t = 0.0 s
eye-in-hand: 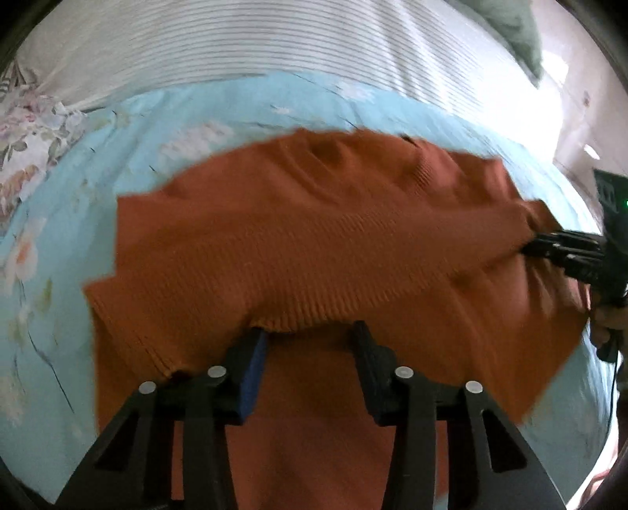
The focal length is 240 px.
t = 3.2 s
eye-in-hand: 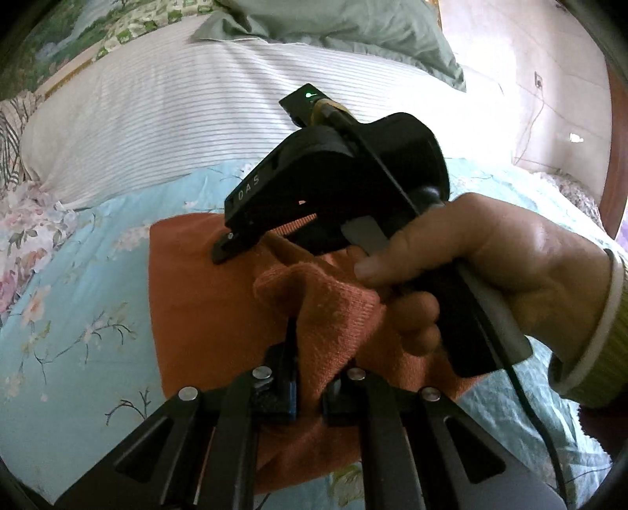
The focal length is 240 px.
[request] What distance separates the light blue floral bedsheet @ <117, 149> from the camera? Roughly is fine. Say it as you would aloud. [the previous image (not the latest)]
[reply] Eighteen centimetres
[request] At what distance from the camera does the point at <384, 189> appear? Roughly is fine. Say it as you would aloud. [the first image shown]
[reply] Nineteen centimetres
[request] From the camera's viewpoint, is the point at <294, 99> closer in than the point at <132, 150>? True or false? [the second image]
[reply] True
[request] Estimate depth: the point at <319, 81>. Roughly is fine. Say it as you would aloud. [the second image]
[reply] Thirty-seven centimetres
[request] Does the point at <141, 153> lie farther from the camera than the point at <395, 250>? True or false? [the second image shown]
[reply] True
